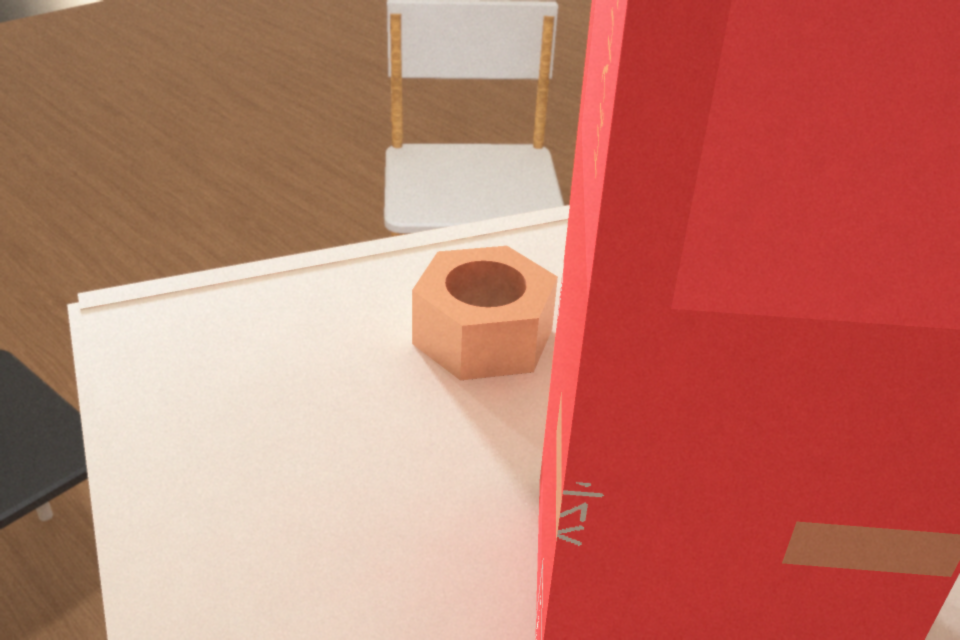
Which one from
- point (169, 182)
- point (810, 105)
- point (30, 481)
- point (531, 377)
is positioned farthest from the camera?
point (169, 182)

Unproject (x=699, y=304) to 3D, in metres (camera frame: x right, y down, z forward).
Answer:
(0.030, -0.002, 0.133)

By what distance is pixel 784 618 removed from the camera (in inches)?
6.81

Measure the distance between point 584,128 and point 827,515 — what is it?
3.03 inches

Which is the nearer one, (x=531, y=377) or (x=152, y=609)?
(x=152, y=609)

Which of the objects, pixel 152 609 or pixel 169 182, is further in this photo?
pixel 169 182

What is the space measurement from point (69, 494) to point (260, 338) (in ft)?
6.87

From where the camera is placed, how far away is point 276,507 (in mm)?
240

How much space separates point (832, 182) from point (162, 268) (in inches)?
115.91

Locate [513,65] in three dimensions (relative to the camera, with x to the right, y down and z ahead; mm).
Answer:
(86, -651, 2468)

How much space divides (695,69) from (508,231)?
23.6cm

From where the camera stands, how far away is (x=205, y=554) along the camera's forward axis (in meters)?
0.23

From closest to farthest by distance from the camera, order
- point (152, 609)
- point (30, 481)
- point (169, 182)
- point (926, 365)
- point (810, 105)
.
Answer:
point (810, 105) < point (926, 365) < point (152, 609) < point (30, 481) < point (169, 182)

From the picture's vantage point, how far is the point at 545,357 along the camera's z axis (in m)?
0.29

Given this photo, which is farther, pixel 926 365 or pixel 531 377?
pixel 531 377

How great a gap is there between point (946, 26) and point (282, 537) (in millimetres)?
181

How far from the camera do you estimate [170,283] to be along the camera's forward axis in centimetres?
31.4

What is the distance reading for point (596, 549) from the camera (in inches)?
6.50

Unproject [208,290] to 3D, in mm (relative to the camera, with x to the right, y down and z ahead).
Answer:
(-88, -10, 312)

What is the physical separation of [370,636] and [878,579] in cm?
10.6

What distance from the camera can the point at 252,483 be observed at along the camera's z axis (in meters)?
0.25

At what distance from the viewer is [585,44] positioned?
4.47 meters

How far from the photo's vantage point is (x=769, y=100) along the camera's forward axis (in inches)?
4.52
